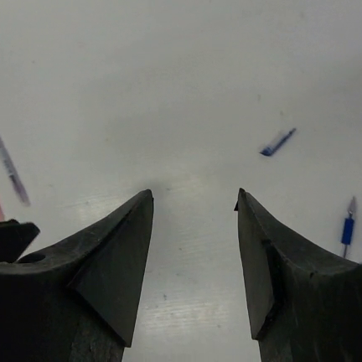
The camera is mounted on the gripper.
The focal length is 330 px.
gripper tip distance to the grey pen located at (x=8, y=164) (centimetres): 44.8
